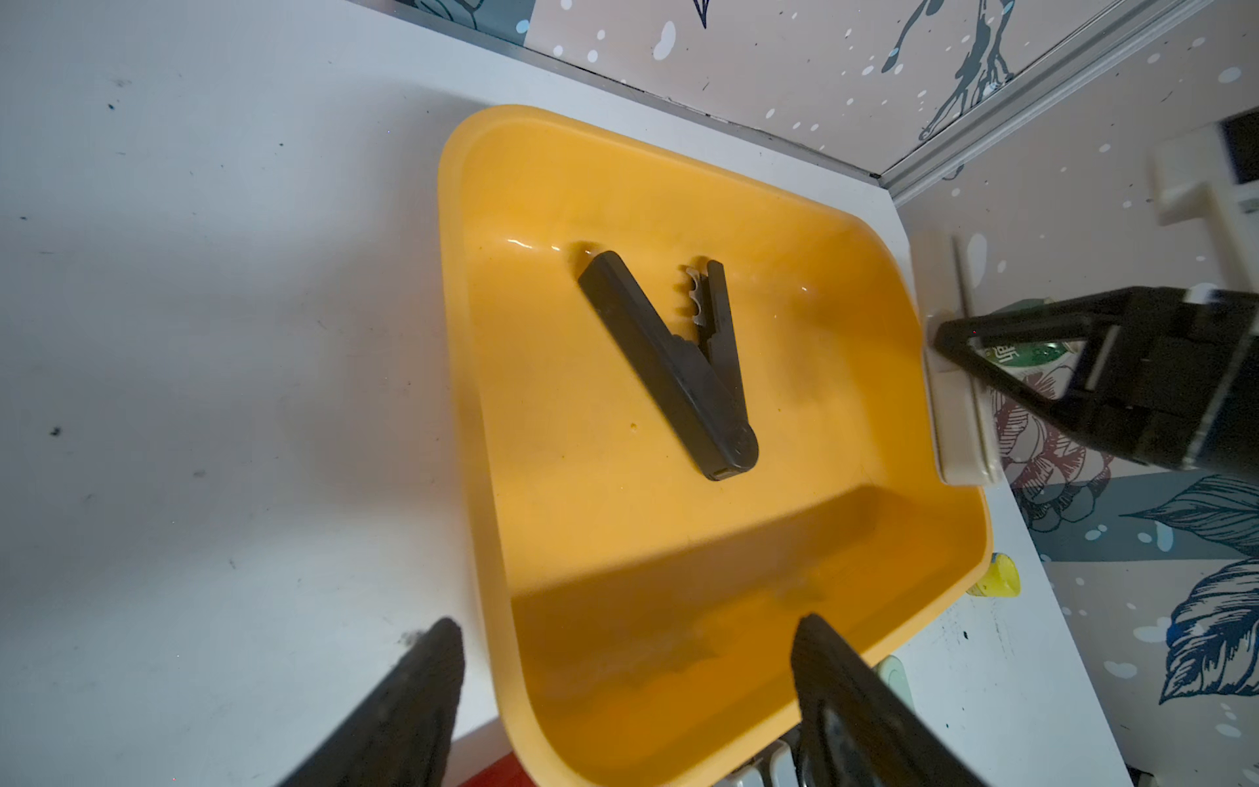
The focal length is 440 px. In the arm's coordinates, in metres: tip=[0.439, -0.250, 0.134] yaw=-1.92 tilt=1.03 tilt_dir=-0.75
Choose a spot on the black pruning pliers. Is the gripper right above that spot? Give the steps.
Black pruning pliers: pixel (692, 378)
Spot straight below the gripper: (476, 621)
Gap right in the picture: about 0.095 m
Gap up in the picture: about 0.113 m
Picture right, in the arm's axes = (cos(yaw), sin(yaw)) = (cos(-1.92), sin(-1.92)) = (-0.342, -0.940)
Picture up, in the arm's axes = (-sin(yaw), cos(yaw)) = (0.940, -0.342)
Move = gap right * picture right + gap up * picture up = 0.095 * (-0.342, -0.940) + 0.113 * (0.940, -0.342) = (0.074, -0.128) m
New position = tip + move = (0.439, -0.250) + (0.074, -0.128) = (0.513, -0.378) m
Length of the move = sqrt(0.074^2 + (-0.128)^2) = 0.148 m
Lined up (within 0.02 m)? 0.148 >= 0.02, so no
